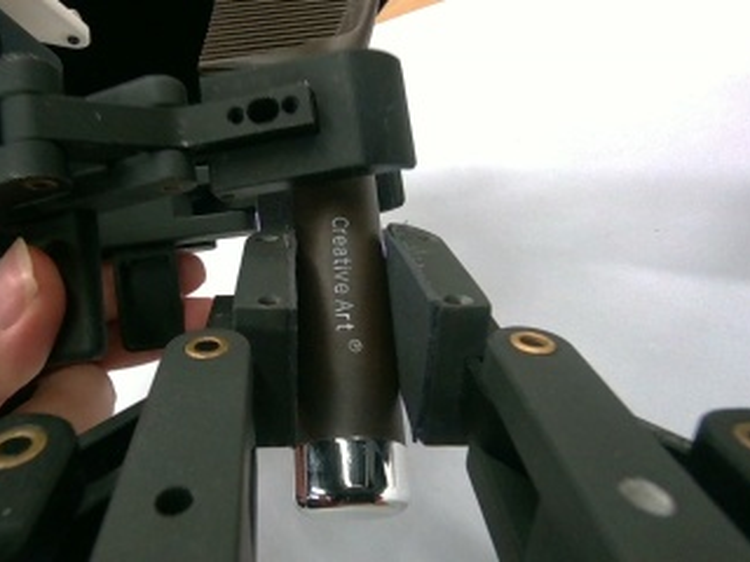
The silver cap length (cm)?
1.8
